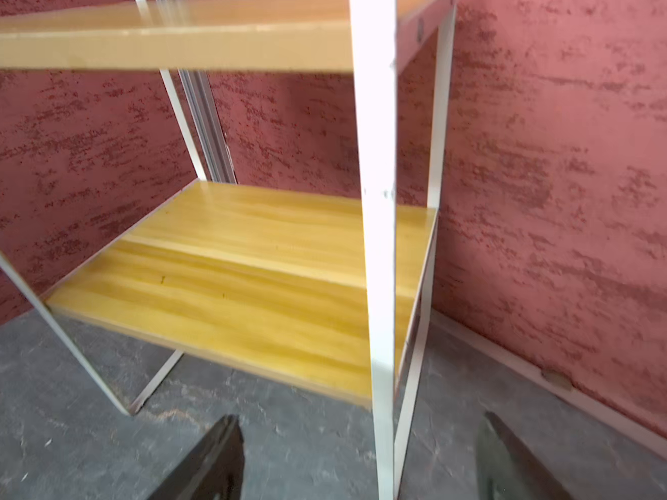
1. Estimate how far from the lens the point at 640,338 is.
[a] 18.3 inches
[b] 29.2 inches
[c] 46.7 inches
[d] 11.4 inches
[d]
2. Which is closer to the camera if you compare the point at 479,106 and the point at 594,108?
[a] the point at 594,108
[b] the point at 479,106
[a]
3. Depth estimate for the point at 567,183, please.
[a] 10.7 inches
[b] 7.5 inches
[c] 22.0 inches
[d] 15.4 inches
[a]
4. Depth of the point at 46,481 from the viewer?
[a] 3.3 inches
[b] 5.3 inches
[c] 13.6 inches
[d] 8.5 inches
[c]
5. How long would a straight line from the point at 567,183 to the point at 276,319 be?
[a] 17.9 inches
[b] 10.1 inches
[b]
6. Roughly how far is the point at 188,313 from the point at 594,108 in the actual scene?
[a] 12.9 inches
[b] 20.2 inches
[a]
